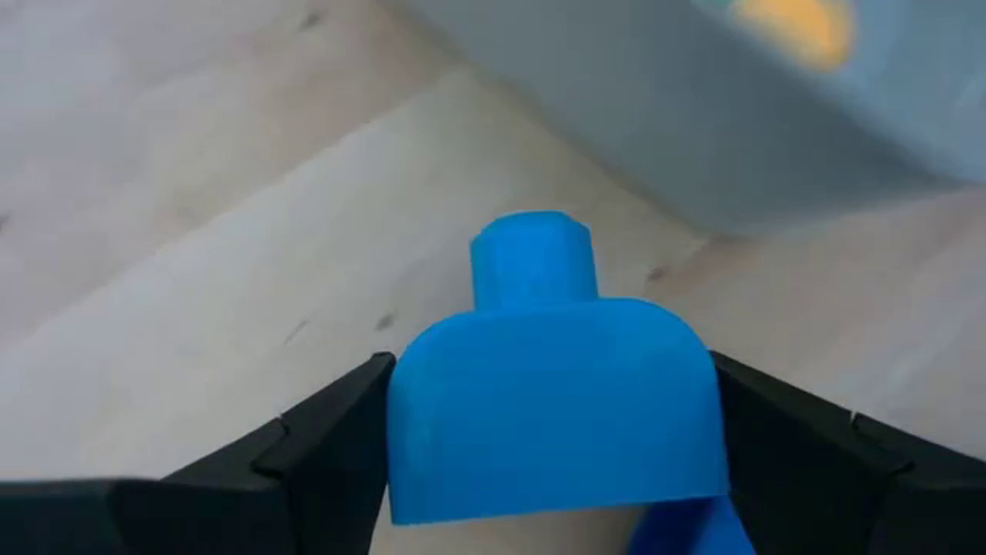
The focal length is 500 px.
Any idea how wide the blue brick is?
a) 10.5 cm
b) 5.8 cm
-> b
